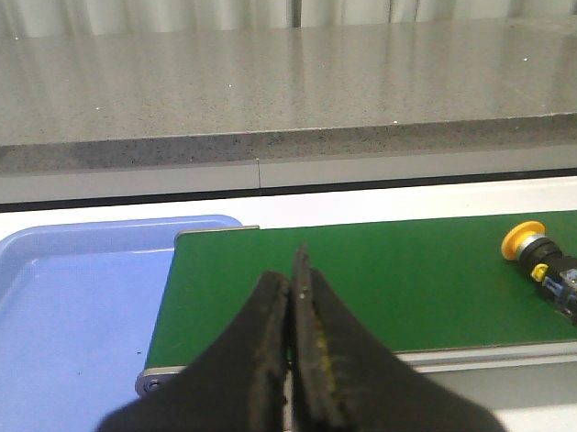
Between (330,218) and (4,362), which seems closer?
(4,362)

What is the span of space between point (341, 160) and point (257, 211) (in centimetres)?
12.8

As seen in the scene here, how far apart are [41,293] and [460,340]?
0.39 meters

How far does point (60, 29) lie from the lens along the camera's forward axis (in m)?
1.00

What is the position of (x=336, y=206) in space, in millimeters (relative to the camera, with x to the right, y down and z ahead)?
(61, -12, 576)

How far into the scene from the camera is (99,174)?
57.1cm

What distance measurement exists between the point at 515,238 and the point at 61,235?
17.60 inches

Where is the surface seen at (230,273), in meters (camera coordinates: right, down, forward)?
(-0.048, 0.048, 0.379)

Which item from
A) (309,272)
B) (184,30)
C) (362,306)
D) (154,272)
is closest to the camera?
(309,272)

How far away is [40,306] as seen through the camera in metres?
0.44

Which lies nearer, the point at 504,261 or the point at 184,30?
the point at 504,261

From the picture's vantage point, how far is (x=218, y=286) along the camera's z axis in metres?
0.37

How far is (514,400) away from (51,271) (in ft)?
1.48

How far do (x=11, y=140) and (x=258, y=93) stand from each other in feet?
1.08

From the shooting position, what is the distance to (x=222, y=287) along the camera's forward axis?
366mm

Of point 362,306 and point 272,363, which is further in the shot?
point 362,306

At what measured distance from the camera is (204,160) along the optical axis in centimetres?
56.8

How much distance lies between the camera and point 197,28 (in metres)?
1.02

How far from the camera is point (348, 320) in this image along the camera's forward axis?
86 millimetres

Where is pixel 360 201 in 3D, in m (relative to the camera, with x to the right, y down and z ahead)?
(0.095, -0.019, 0.586)

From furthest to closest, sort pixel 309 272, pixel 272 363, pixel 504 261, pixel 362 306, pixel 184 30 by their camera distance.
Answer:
pixel 184 30 → pixel 504 261 → pixel 362 306 → pixel 309 272 → pixel 272 363

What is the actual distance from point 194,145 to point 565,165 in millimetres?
494

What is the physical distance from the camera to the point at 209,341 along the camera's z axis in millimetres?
320
